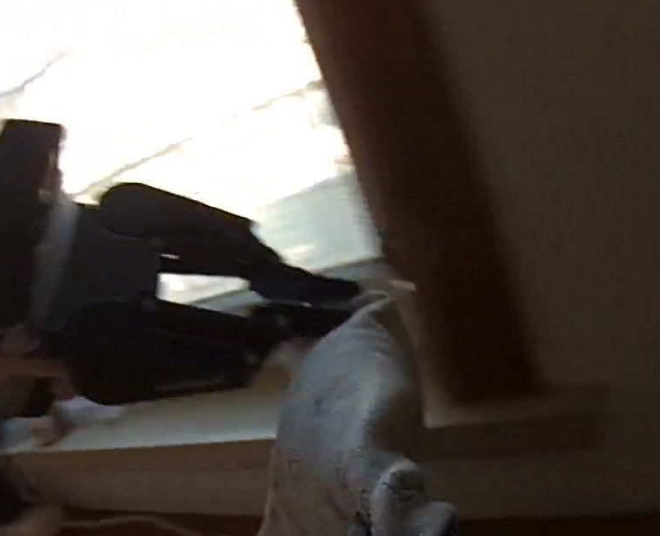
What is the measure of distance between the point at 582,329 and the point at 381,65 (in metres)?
0.239

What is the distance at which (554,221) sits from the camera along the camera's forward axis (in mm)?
431

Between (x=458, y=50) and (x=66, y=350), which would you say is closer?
(x=66, y=350)

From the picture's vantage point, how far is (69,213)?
13.14 inches

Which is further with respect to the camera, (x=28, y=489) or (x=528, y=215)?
(x=28, y=489)

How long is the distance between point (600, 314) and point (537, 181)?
106mm

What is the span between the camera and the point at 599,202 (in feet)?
1.354

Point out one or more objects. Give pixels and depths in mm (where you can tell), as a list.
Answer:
- garment (348, 402): 161 mm
- white window sill (183, 427)

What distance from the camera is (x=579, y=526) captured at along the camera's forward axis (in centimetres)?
43.4

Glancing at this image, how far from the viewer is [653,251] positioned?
402 mm

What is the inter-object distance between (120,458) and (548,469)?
0.451 metres

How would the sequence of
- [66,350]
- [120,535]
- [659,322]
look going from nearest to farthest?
1. [66,350]
2. [659,322]
3. [120,535]

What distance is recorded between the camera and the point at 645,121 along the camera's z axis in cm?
37.6

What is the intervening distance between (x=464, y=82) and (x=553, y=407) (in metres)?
0.236

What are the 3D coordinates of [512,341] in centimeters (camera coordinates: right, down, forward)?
(13.6, 5.3, 46.9)

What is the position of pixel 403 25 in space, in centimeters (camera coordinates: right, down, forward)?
(4.8, -17.3, 43.5)

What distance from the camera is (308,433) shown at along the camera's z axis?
0.520 ft

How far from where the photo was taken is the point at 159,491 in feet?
2.165
